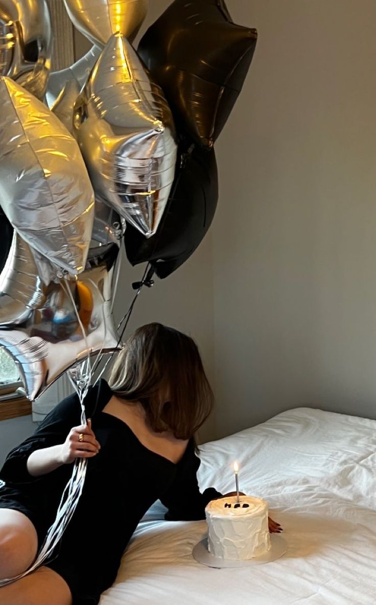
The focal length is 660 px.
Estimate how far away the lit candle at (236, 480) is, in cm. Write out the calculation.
Opposite edges: (235, 461), (237, 503)
Real size: about 8.1 cm
Size in pixels = sqrt((237 - 235)^2 + (503 - 461)^2) = 42 px
Depth = focal length * real size / size in pixels = 660 * 8.1 / 42 = 127.3 cm
